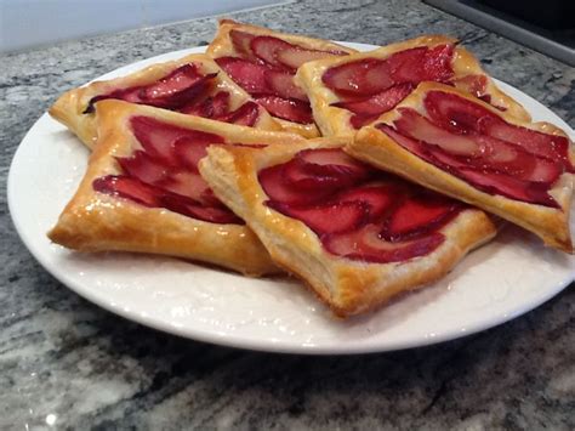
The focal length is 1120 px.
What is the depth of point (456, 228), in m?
0.43
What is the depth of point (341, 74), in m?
0.54
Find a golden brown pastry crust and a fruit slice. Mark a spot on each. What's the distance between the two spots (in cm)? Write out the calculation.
Golden brown pastry crust: pixel (308, 248), depth ≈ 40.3 cm
Fruit slice: pixel (379, 247), depth ≈ 41.6 cm
Gap in the image plane ≈ 2.6 cm
Depth gap = 41.6 - 40.3 = 1.3 cm
Total distance = √(gap in the image plane² + depth gap²) = √(2.6² + 1.3²) = 2.9 cm
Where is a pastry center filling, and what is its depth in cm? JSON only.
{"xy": [358, 207], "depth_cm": 42.7}
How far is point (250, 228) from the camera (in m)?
0.43
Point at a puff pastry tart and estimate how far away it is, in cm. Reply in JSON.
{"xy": [343, 221], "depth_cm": 42.2}
